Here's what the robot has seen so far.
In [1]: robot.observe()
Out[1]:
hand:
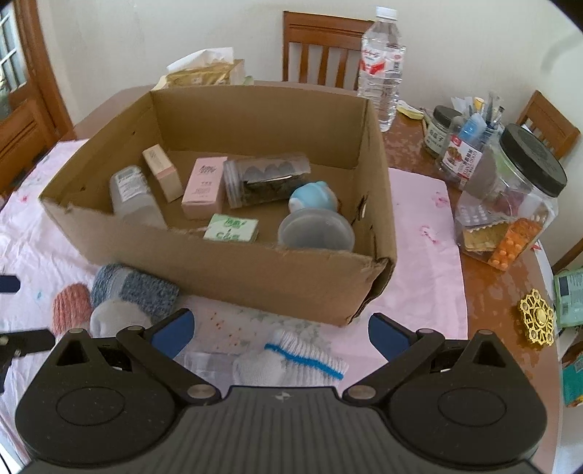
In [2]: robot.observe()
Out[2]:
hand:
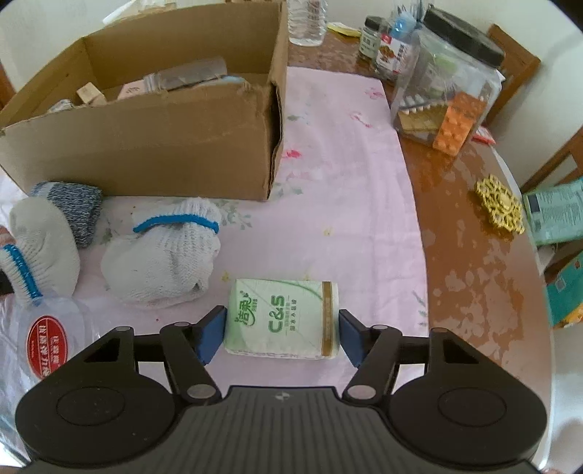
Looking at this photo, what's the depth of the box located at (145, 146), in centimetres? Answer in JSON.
{"result_cm": 14.8}
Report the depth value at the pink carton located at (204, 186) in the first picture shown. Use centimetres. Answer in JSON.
{"result_cm": 27.7}
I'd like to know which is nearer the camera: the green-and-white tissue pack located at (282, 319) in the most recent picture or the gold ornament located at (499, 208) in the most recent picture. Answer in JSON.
{"result": "green-and-white tissue pack"}
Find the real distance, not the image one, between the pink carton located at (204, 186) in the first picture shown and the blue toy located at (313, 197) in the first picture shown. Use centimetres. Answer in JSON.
{"result_cm": 11.7}
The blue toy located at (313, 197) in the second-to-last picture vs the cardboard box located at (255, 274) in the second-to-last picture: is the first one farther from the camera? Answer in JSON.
{"result": true}
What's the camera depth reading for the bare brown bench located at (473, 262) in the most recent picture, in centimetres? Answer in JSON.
{"result_cm": 19.8}
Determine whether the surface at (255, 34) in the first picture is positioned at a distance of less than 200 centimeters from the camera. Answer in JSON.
{"result": true}
